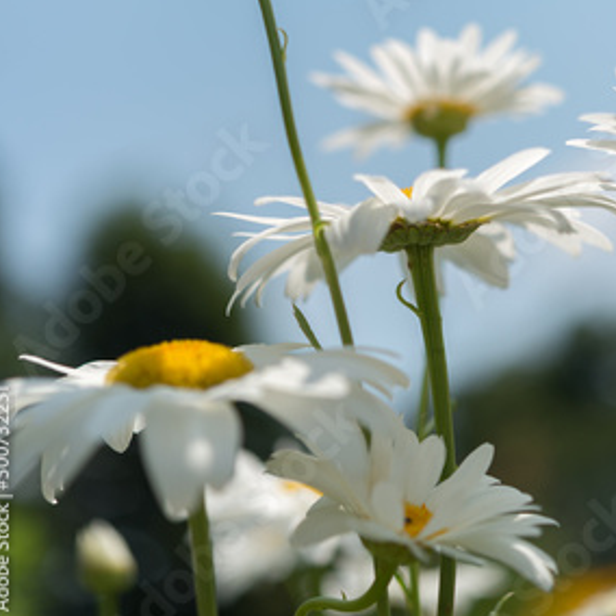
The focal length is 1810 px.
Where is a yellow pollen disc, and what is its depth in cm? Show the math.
Position in the image: (181, 365)
Edges: (107, 374), (250, 363)
Size in pixels = √((250 - 107)² + (374 - 363)²) = 143 px
Actual size ≈ 2.6 cm
Distance = focal length · actual size / size in pixels = 1810 · 2.6 / 143 = 32.9 cm
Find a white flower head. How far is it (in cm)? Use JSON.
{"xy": [437, 224], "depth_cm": 37.5}
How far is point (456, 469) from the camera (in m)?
0.346
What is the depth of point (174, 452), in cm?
28.6
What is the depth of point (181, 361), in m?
0.323
